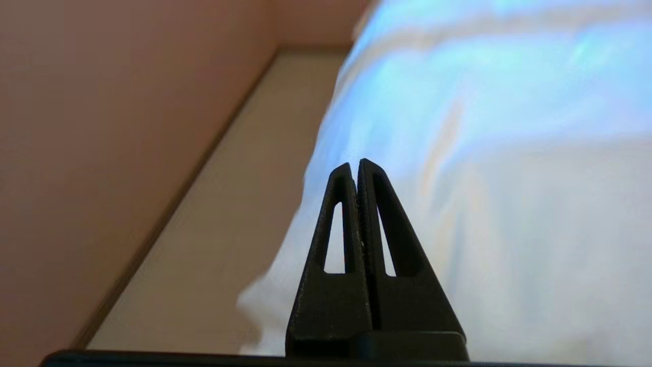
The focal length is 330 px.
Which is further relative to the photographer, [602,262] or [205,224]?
[205,224]

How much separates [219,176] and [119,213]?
424mm

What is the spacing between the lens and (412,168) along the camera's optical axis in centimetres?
37.7

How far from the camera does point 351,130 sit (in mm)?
516

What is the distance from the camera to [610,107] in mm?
446

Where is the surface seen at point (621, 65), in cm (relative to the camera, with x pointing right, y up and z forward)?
(48.2, 19.8, 54.0)

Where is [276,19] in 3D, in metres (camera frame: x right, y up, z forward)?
(-0.336, 1.119, 2.218)

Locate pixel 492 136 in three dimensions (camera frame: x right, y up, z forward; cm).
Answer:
(20.6, 6.2, 41.1)

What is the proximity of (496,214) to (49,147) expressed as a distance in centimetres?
92.3

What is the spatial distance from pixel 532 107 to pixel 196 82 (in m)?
1.257

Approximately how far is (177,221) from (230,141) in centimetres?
48.5

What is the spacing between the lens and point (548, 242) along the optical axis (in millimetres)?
293

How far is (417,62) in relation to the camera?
24.15 inches

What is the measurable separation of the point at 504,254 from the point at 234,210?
1.042 m

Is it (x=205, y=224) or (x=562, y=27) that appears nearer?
(x=562, y=27)

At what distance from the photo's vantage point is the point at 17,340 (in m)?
0.713

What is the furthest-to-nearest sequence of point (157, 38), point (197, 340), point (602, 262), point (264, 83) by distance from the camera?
point (264, 83) > point (157, 38) > point (197, 340) > point (602, 262)

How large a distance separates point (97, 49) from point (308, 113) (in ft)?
3.093

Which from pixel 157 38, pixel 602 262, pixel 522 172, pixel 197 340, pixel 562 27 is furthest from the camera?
pixel 157 38

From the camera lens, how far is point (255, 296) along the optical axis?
15.10 inches

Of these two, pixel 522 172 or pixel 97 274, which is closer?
pixel 522 172

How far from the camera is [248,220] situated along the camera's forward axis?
3.832 ft

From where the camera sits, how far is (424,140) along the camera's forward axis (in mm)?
421
